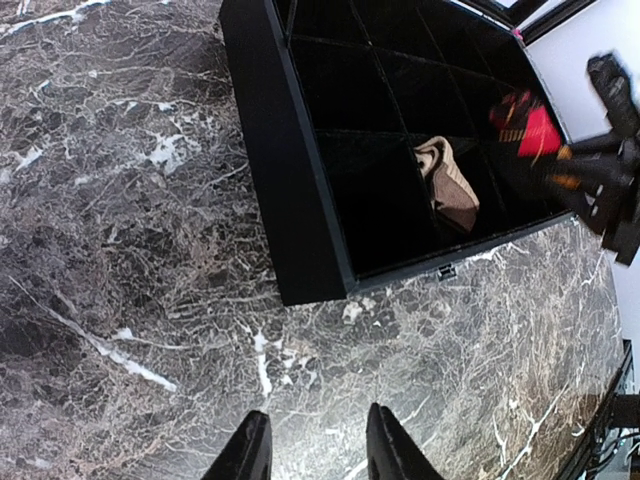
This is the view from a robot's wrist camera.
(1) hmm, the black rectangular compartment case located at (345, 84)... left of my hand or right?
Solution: Right.
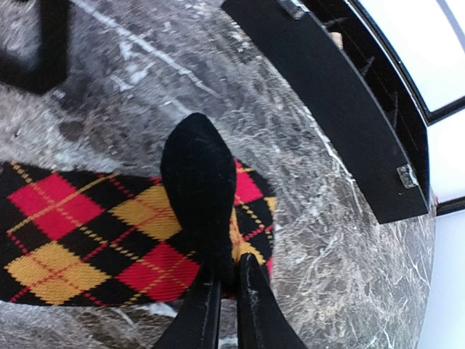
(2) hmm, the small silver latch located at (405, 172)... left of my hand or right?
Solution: Right.
